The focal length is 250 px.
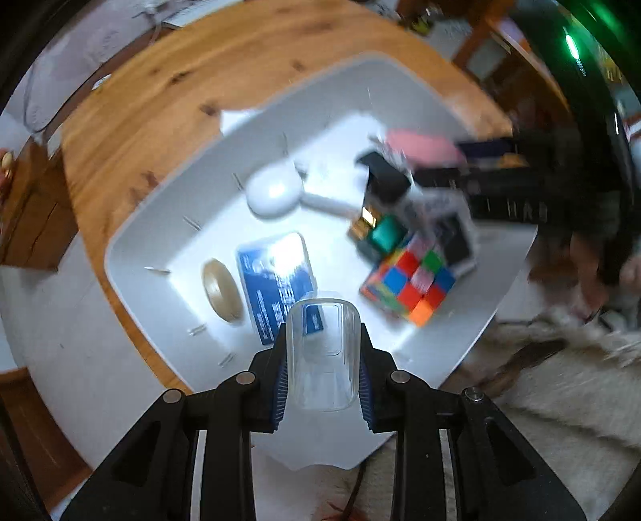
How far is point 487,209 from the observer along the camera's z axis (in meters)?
0.092

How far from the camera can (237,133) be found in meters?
0.148

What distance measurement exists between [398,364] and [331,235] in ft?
0.455

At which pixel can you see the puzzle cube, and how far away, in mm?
(408, 284), 179 mm

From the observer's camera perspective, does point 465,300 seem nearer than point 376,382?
No

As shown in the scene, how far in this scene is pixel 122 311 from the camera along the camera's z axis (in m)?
0.200

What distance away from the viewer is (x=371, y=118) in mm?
248

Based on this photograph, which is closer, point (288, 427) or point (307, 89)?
point (307, 89)

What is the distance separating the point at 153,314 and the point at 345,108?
0.863 ft

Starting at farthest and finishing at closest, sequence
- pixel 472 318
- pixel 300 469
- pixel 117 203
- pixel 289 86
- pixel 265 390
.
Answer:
pixel 289 86
pixel 117 203
pixel 472 318
pixel 300 469
pixel 265 390

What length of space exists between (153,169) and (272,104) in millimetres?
172

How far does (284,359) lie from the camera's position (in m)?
0.093

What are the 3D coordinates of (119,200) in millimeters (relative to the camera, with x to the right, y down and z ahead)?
(-237, -79, 209)

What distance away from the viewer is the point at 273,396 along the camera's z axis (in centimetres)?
7.3

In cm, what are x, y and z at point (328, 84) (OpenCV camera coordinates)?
(0.6, -15.7, 16.8)

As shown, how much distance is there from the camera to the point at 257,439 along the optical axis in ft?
0.453

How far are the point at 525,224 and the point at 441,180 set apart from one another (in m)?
0.064

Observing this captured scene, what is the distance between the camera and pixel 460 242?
0.221 metres
